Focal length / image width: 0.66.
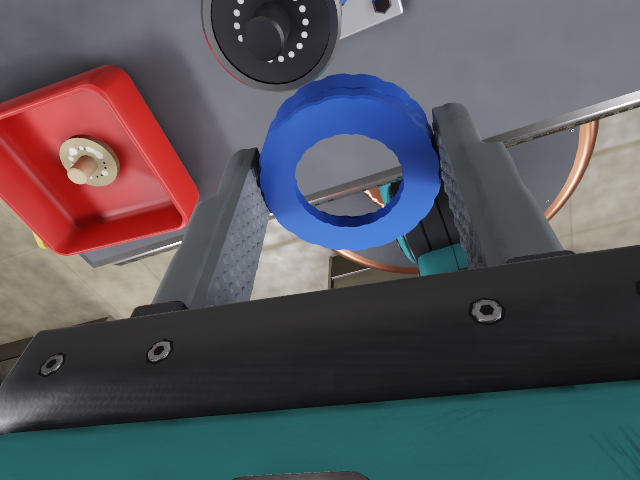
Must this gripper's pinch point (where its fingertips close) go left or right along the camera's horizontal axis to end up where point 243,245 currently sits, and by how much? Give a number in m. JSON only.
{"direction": "left", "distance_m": 0.031}

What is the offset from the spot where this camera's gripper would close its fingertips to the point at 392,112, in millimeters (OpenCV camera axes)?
(11, -6, -27)

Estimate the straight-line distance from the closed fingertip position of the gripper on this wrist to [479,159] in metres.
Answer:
0.05

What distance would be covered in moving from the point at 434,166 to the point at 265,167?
0.175 ft

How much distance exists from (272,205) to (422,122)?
0.183ft

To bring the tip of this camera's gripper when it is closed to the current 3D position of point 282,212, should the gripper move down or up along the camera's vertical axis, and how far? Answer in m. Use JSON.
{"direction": "down", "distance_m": 0.021}

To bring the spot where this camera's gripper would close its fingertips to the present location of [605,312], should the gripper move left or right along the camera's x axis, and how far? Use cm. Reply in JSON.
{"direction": "right", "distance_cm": 2.6}

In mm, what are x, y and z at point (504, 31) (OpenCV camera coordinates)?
(115, -130, 265)

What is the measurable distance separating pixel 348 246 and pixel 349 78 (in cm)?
5.8

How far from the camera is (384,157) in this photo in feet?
1.07

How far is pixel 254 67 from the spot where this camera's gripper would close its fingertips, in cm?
5.3

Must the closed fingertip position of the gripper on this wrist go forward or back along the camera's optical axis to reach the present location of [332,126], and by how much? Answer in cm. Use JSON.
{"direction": "back", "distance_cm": 2.4}

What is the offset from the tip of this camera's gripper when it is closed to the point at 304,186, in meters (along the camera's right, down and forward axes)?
(-0.022, -0.013, 0.199)

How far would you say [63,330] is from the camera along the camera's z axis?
0.260 feet

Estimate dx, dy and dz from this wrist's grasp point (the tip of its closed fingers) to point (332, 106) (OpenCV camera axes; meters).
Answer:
(-0.006, -0.008, -0.028)

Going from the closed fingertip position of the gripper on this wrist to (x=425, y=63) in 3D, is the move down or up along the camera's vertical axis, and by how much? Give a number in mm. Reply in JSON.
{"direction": "up", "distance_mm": 86}

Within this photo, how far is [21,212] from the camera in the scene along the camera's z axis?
332 mm

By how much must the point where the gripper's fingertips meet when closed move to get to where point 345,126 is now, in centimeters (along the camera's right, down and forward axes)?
(-0.2, -0.3, -2.4)

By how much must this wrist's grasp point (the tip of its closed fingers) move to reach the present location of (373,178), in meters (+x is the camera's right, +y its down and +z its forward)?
(0.034, -0.019, 0.195)

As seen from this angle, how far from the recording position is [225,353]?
0.213ft
